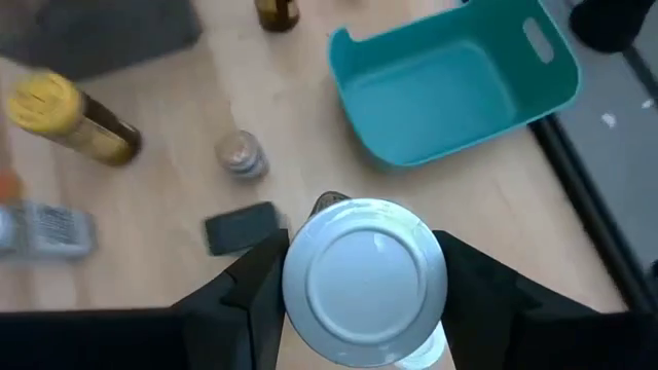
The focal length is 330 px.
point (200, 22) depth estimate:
390 mm
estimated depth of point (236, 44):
383 mm
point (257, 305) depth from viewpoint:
64 mm
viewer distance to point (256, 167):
308 mm
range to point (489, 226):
332 mm
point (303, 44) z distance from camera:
381 mm
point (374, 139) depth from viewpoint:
354 mm
